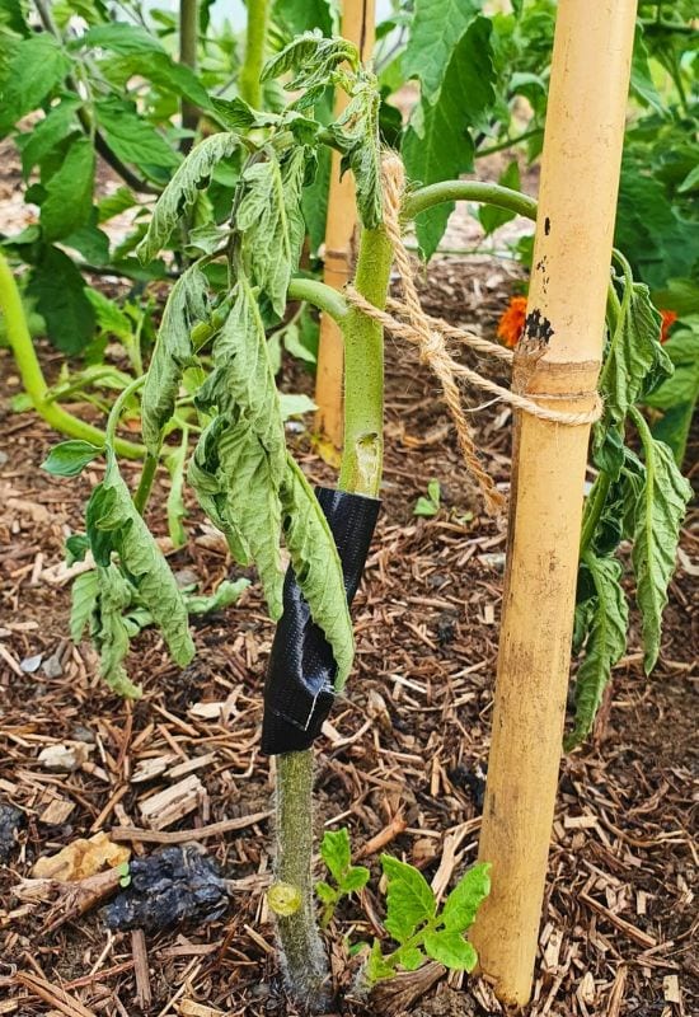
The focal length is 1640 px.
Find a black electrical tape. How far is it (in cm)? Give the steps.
Pixel: (308, 640)
Endpoints: (277, 754), (353, 495)
Span in the image = sqrt((353 - 277)**2 + (754 - 495)**2) = 270 px
Actual span ~ 8.3 cm
Depth = focal length * actual span / span in the image = 1640 * 8.3 / 270 = 50.4 cm
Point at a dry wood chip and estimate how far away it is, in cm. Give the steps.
Pixel: (81, 860)
Endpoints: (32, 873), (127, 848)
Span in the image = sqrt((127 - 32)**2 + (873 - 848)**2) = 98 px
Actual span ~ 3.6 cm
Depth = focal length * actual span / span in the image = 1640 * 3.6 / 98 = 60.2 cm
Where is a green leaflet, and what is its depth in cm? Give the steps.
Pixel: (656, 535)
Endpoints: (641, 416), (648, 673)
Span in the image = sqrt((648 - 641)**2 + (673 - 416)**2) = 257 px
Actual span ~ 8.2 cm
Depth = focal length * actual span / span in the image = 1640 * 8.2 / 257 = 52.3 cm
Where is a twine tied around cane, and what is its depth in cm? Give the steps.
Pixel: (437, 343)
Endpoints: (381, 163), (503, 504)
Span in the image = sqrt((503 - 381)**2 + (504 - 163)**2) = 362 px
Actual span ~ 10.9 cm
Depth = focal length * actual span / span in the image = 1640 * 10.9 / 362 = 49.4 cm
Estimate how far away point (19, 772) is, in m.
0.643
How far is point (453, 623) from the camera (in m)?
0.732
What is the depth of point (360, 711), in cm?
68.0
